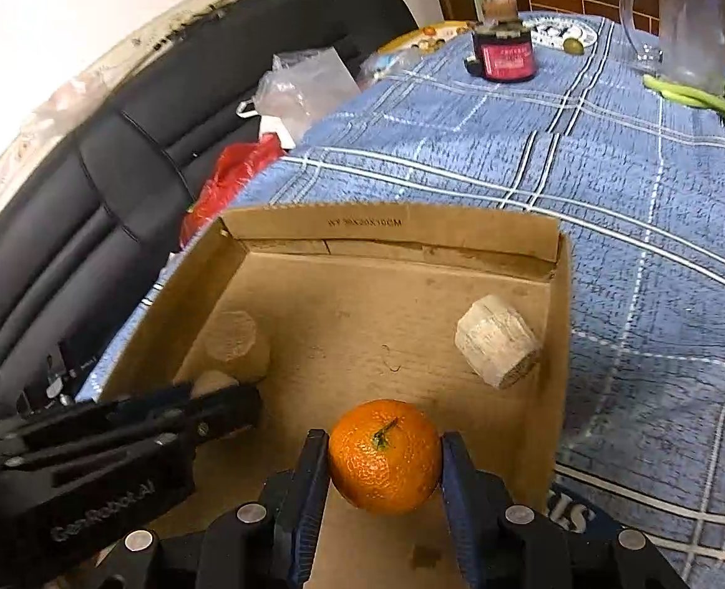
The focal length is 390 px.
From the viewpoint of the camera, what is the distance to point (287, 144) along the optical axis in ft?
2.311

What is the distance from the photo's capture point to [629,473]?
0.364 feet

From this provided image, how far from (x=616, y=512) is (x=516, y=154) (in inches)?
8.38

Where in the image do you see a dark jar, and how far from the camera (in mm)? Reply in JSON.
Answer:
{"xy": [501, 50], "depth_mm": 283}

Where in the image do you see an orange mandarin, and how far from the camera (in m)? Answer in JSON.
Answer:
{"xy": [384, 456], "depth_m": 0.098}

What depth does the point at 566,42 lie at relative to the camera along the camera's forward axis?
32.6cm

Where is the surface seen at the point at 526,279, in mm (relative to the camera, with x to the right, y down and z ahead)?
(79, -8, 172)

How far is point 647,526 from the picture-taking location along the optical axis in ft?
0.312

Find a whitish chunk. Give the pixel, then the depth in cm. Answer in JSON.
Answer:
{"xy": [498, 340], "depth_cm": 13.5}

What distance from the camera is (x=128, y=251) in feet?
2.745

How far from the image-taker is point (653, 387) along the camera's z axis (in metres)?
0.121

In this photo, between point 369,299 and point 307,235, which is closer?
point 369,299

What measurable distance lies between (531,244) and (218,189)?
0.557 metres

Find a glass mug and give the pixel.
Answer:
(692, 29)

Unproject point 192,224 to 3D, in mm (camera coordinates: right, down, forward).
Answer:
(-294, -126, 613)

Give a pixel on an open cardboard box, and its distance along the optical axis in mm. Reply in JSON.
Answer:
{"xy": [386, 229], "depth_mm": 191}

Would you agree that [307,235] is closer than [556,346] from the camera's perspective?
No

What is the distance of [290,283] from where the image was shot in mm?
220

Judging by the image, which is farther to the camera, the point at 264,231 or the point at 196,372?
the point at 264,231

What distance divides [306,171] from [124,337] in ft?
0.600

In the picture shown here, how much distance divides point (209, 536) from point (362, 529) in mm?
82

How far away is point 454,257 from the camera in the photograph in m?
0.186
